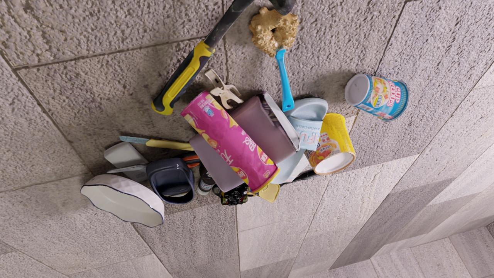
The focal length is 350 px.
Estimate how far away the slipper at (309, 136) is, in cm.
82.6
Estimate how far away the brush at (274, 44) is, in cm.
65.2
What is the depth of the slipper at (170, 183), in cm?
85.9
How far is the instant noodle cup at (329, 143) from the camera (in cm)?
89.5
